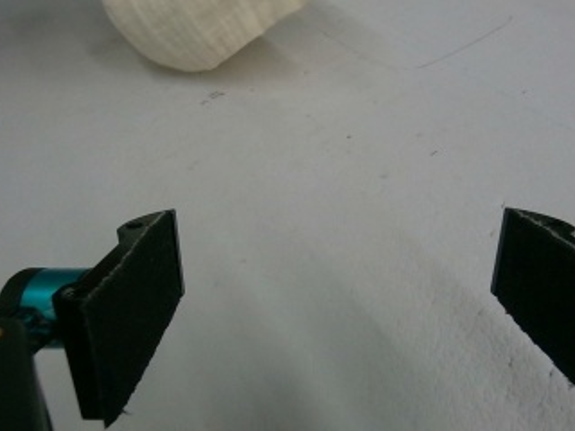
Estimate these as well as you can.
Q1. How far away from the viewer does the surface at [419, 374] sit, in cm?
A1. Its depth is about 13.1 cm.

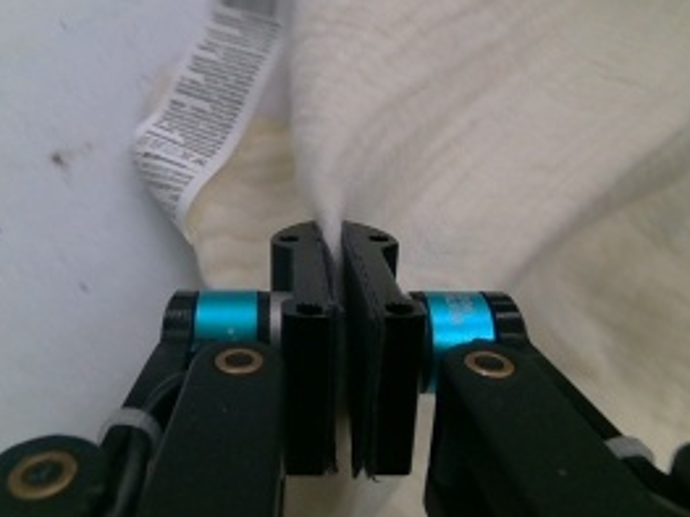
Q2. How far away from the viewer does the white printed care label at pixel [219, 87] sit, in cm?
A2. Its depth is about 18.2 cm.

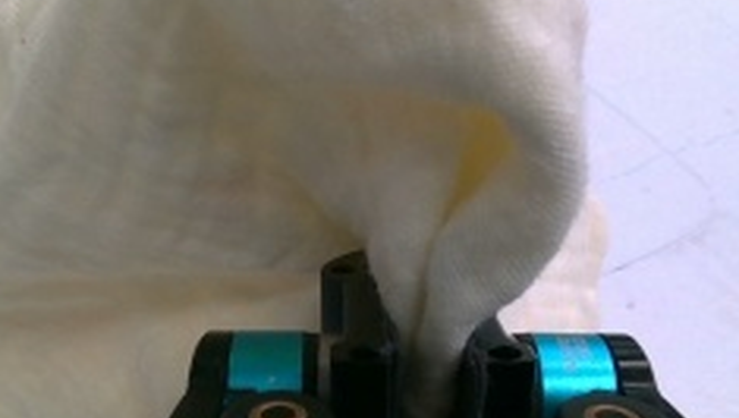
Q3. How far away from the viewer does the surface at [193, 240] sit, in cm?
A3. Its depth is about 11.0 cm.

